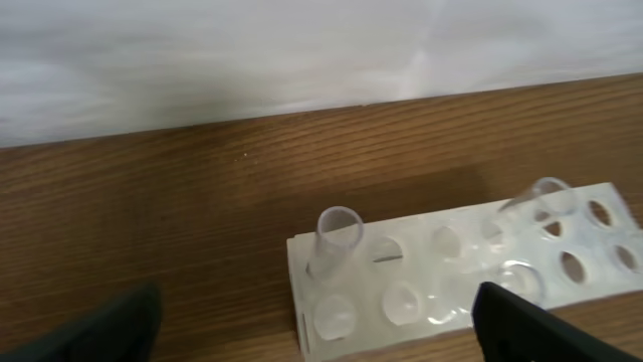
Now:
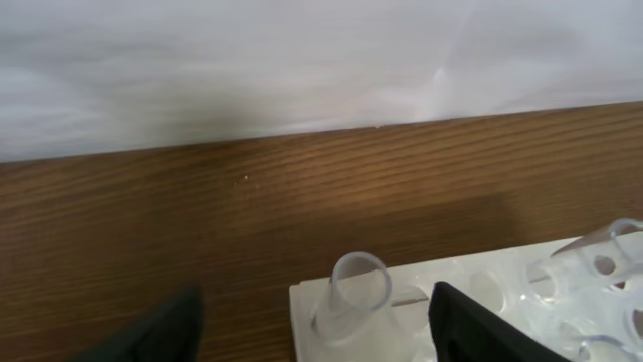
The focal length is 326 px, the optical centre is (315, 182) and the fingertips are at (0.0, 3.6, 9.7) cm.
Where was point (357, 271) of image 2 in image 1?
[339, 223]
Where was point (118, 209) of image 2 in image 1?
[130, 186]
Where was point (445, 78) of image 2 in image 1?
[424, 61]
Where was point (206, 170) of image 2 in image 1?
[208, 149]
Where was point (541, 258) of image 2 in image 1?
[490, 213]
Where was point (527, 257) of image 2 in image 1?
[481, 214]
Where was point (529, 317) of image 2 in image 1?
[480, 261]
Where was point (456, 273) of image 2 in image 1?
[422, 227]
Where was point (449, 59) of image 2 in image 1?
[427, 43]
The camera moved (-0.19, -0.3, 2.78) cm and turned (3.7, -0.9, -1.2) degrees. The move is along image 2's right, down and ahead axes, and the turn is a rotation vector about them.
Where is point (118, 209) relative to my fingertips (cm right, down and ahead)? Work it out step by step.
Match in image 1: (130, 186)
Lens distortion: small
Without the rotation = (130, 186) rotated by (-3.7, 0.9, 1.2) degrees = (136, 203)
Parallax in x = 136 − 118 = 18 px
Pixels from centre = 136 − 315 = -179 px
Depth = (focal length × move right − pixels from centre × move ahead) / parallax = (326 × (-0.19) − (-179) × 2.78) / 18 = (-61.94 − (-497.62)) / 18 = 435.68 / 18 = 24.2 cm
Right of the camera ≈ -14.8 cm
Down from the camera ≈ 2.1 cm
From the fingertips = (right, down, depth) − fingertips = (-14.8, 2.1, 24.2) − (0.0, 3.6, 9.7) = (-14.8, -1.5, 14.5) cm
Would closing now pinch that exact spot? no
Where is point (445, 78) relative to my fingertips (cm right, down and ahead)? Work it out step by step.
Match in image 1: (424, 61)
Lens distortion: small
Without the rotation = (424, 61) rotated by (-3.7, 0.9, 1.2) degrees = (430, 86)
Parallax in x = 430 − 445 = -15 px
Pixels from centre = 430 − 315 = 115 px
Depth = (focal length × move right − pixels from centre × move ahead) / parallax = (326 × (-0.19) − 115 × 2.78) / (-15) = (-61.94 − 319.7) / (-15) = -381.64 / (-15) = 25.4 cm
Right of the camera = (x − centre x) × depth / focal length = (445 − 315) × 25.4 / 326 = 10.1 cm
Down from the camera = (y − centre y) × depth / focal length = (78 − 182) × 25.4 / 326 = -8.1 cm
From the fingertips = (right, down, depth) − fingertips = (10.1, -8.1, 25.4) − (0.0, 3.6, 9.7) = (10.1, -11.7, 15.7) cm
Would closing now pinch that exact spot? no
